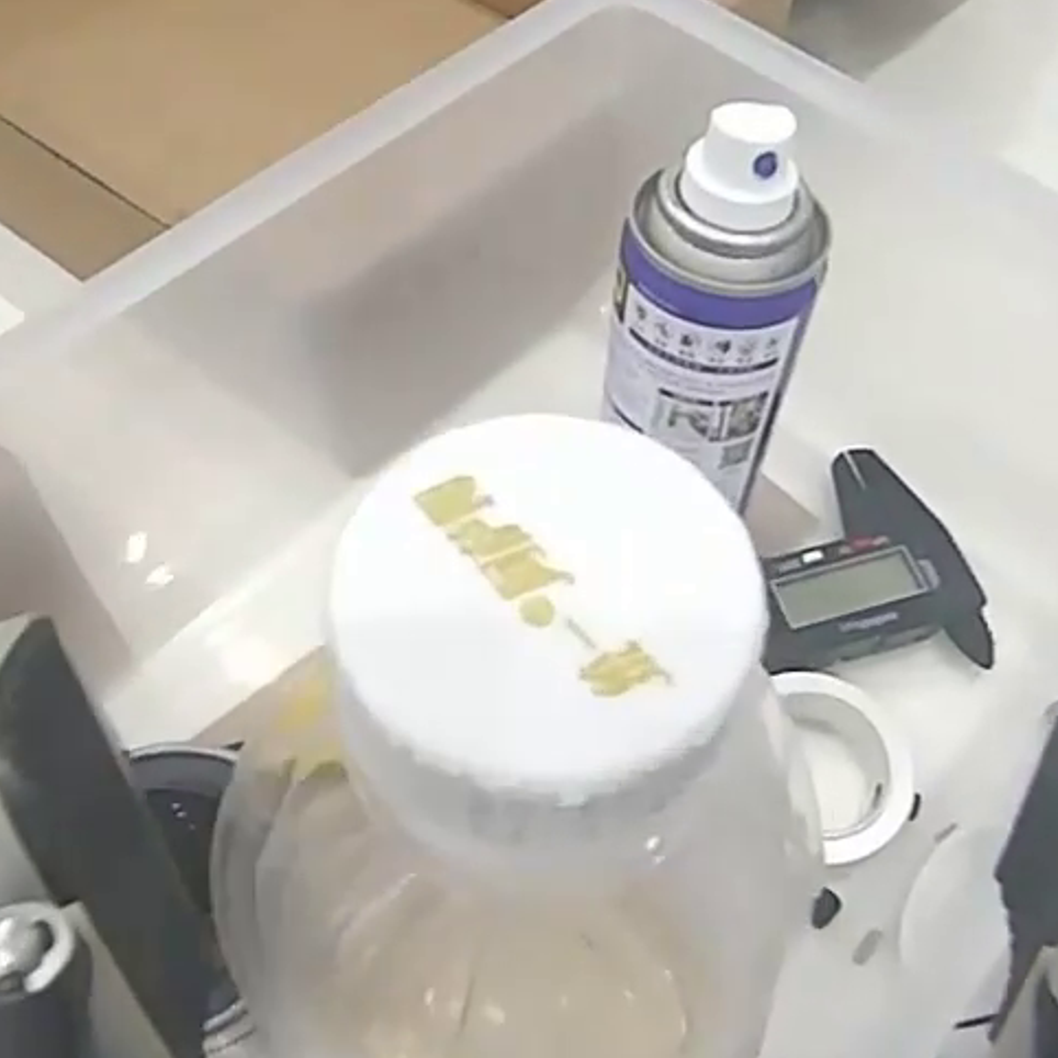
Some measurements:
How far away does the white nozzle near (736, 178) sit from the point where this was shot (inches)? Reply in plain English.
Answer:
From the viewpoint of this photo, the white nozzle near (736, 178) is 8.0 in away.
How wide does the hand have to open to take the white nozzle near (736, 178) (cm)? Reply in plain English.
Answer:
The white nozzle near (736, 178) is roughly 2.1 cm across.
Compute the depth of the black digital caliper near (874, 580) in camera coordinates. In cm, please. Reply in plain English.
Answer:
The range from the camera to the black digital caliper near (874, 580) is 27.6 cm.
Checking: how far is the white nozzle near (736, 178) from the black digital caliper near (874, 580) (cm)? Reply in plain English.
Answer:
The Euclidean distance from the white nozzle near (736, 178) to the black digital caliper near (874, 580) measures 11.4 cm.
